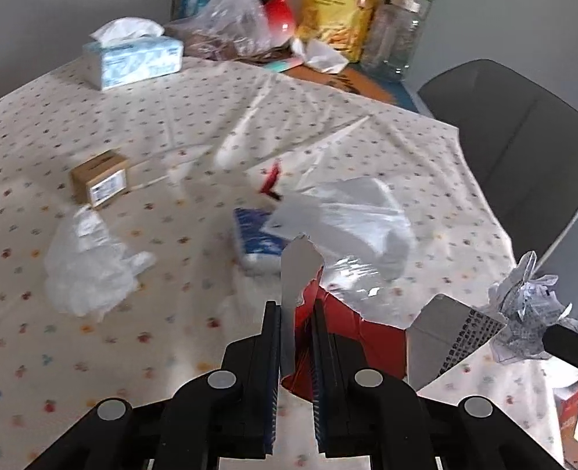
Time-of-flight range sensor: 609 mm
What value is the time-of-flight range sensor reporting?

609 mm

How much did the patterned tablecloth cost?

The photo can't show what the tablecloth cost.

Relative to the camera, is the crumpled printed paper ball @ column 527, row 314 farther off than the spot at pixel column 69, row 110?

No

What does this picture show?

A black gripper reaches over a table with a flower-patterned cloth, which is scattered with crumpled plastic, wrappers, paper and a few small boxes.

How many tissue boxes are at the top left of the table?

One tissue box

